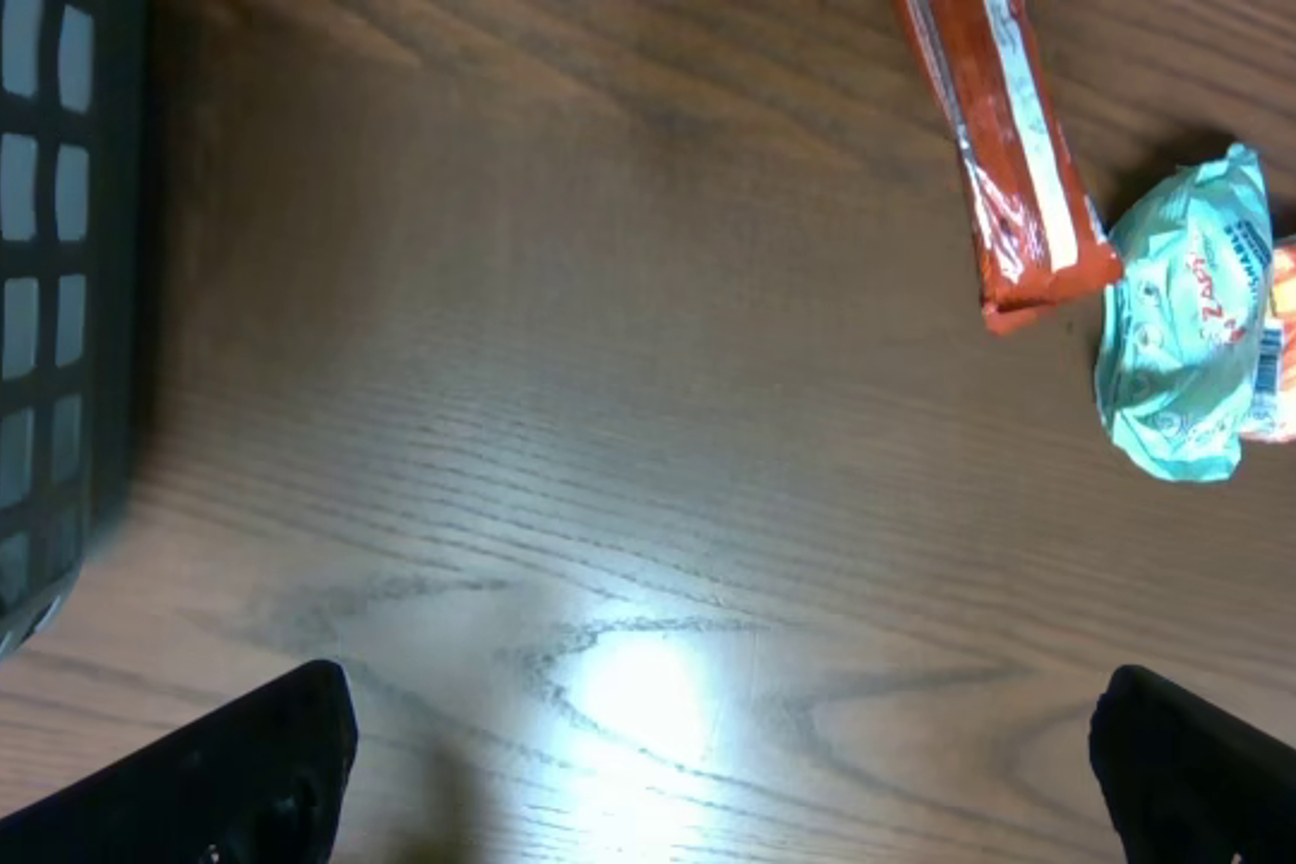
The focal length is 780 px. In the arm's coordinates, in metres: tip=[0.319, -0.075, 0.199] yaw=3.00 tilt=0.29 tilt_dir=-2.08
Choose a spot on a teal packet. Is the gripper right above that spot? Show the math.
Teal packet: pixel (1196, 231)
Spot straight below the gripper: (656, 419)
Error right in the image ≈ 0.184 m
Error up in the image ≈ 0.072 m
Image right, in the arm's axes = (cos(yaw), sin(yaw)) = (cos(3.00), sin(3.00)) = (-0.990, 0.141)
Image up, in the arm's axes = (-sin(yaw), cos(yaw)) = (-0.141, -0.990)
Move = error right * image right + error up * image up = 0.184 * (-0.990, 0.141) + 0.072 * (-0.141, -0.990) = (-0.192, -0.045) m
Target = tip + move = (0.319, -0.075) + (-0.192, -0.045) = (0.127, -0.120) m
Length of the move = sqrt((-0.192)^2 + (-0.045)^2) = 0.197 m
Lined up (within 0.02 m)? 0.197 >= 0.02, so no
